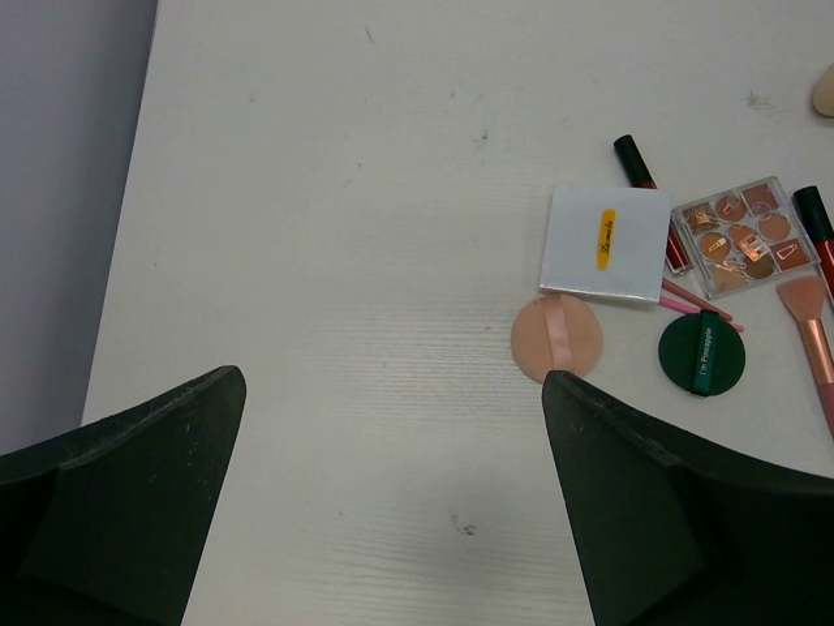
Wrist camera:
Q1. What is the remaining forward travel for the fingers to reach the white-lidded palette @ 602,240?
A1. 6.6 inches forward.

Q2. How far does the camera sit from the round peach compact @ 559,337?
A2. 12.8 inches from the camera.

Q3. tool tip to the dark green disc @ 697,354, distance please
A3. I'd put it at 9.7 inches.

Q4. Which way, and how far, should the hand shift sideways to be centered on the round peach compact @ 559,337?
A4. My estimate is 3.9 inches right.

